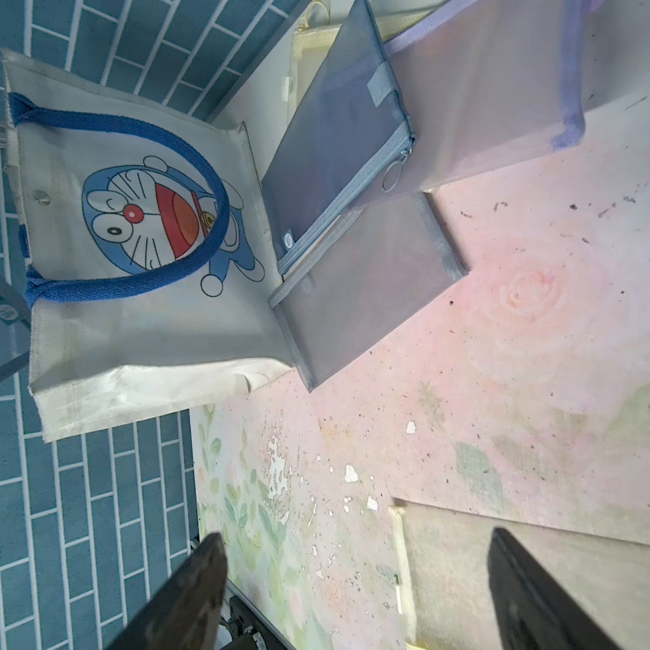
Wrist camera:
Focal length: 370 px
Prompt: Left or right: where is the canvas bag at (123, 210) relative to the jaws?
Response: left

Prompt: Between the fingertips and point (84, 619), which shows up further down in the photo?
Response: point (84, 619)

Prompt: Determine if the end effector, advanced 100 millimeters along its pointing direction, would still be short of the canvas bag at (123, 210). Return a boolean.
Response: true

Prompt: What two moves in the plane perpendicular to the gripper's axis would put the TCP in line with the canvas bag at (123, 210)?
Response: left by 213 millimeters / up by 32 millimeters

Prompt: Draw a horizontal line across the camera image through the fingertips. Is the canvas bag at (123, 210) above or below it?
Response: above

